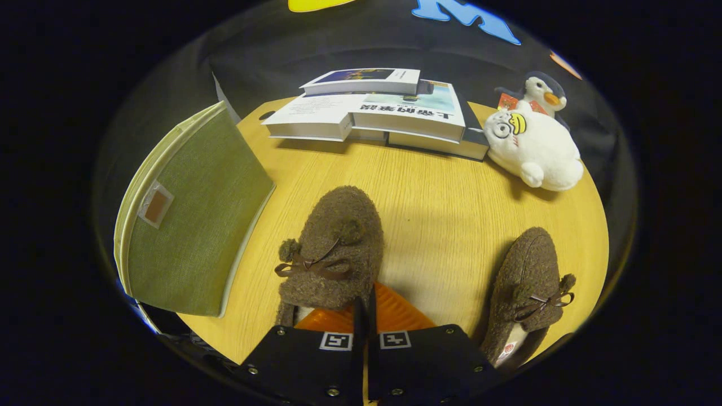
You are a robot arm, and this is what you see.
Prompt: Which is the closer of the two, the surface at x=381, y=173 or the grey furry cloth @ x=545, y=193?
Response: I don't see a grey furry cloth.

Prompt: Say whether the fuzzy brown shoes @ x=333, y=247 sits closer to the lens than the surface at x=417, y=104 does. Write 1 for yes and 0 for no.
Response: 1

